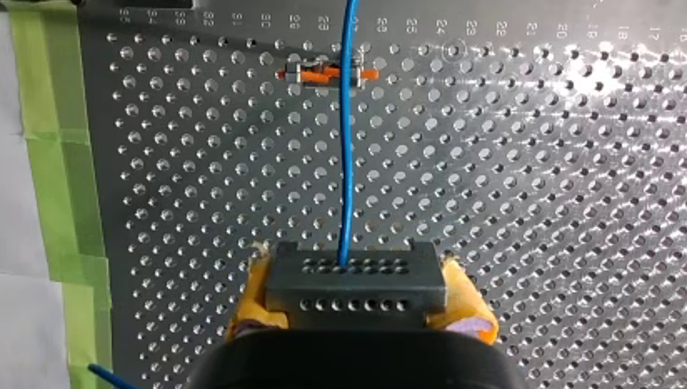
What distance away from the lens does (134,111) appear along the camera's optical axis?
374mm

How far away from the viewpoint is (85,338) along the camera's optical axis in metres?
0.43

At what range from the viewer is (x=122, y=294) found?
0.42 m

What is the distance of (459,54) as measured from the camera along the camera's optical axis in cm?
34.7

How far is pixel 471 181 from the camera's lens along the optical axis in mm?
371

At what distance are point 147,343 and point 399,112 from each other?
11.25 inches

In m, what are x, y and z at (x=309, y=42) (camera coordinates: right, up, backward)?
(-0.024, 0.106, -0.353)

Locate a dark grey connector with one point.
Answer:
(356, 274)

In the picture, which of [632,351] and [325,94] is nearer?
[325,94]

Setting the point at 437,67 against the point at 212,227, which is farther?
the point at 212,227

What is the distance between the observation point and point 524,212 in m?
0.37

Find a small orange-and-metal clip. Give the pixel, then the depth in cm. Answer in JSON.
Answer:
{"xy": [324, 74], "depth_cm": 20.4}

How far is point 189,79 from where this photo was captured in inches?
14.34

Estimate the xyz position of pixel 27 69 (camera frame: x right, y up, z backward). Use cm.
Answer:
(-23.0, 9.1, -37.1)

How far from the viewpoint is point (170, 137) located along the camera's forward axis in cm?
37.7

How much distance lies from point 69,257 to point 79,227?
0.03 m

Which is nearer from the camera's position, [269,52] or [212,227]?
[269,52]

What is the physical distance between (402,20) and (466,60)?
5.1cm
